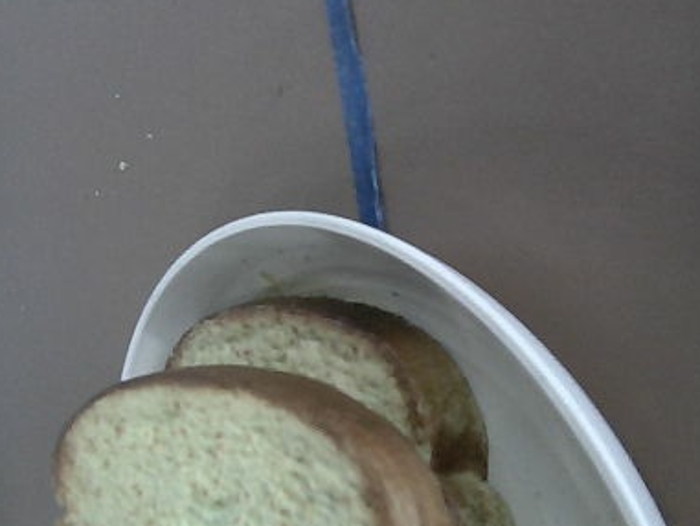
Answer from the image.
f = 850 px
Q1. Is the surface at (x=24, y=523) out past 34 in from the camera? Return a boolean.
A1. False

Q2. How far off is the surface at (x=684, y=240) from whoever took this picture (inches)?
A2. Approximately 6.0 in.

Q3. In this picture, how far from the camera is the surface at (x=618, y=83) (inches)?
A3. Approximately 6.3 in.

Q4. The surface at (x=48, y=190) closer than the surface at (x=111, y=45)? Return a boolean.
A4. False

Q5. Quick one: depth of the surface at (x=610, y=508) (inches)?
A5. Approximately 6.6 in.

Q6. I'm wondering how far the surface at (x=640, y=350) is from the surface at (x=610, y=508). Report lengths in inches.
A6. Approximately 1.3 in.

